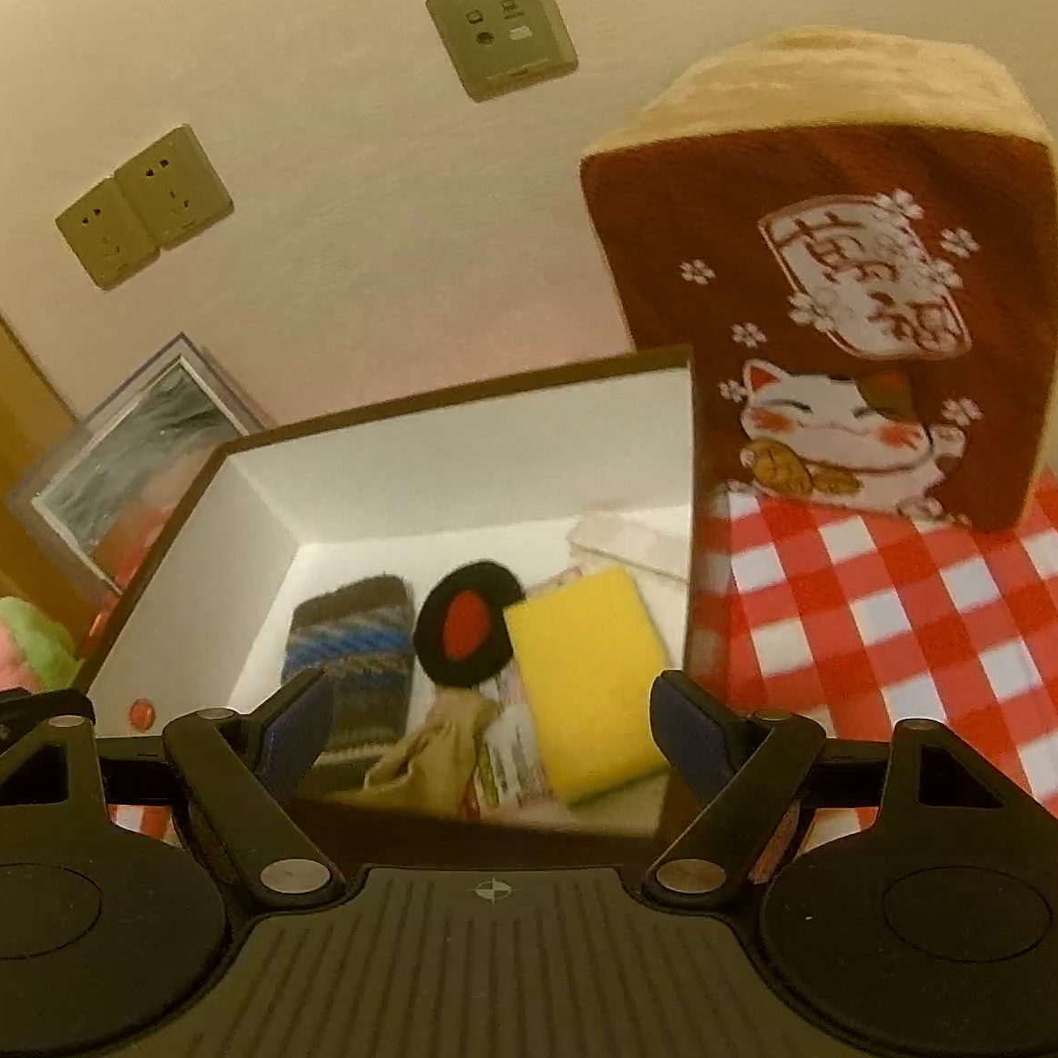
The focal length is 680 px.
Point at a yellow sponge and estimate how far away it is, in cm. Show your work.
Pixel: (591, 659)
Endpoints: (529, 705), (667, 661)
Size in pixels = √((667 - 529)² + (705 - 661)²) = 145 px
Real size ≈ 7.0 cm
Distance from the camera = focal length × real size / size in pixels = 680 × 7.0 / 145 = 32.8 cm
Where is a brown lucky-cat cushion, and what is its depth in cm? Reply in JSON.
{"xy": [832, 210], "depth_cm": 24.0}
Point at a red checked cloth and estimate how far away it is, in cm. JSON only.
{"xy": [857, 622], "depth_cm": 31.4}
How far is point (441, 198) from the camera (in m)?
0.49
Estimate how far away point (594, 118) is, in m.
0.44
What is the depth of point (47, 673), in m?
0.41
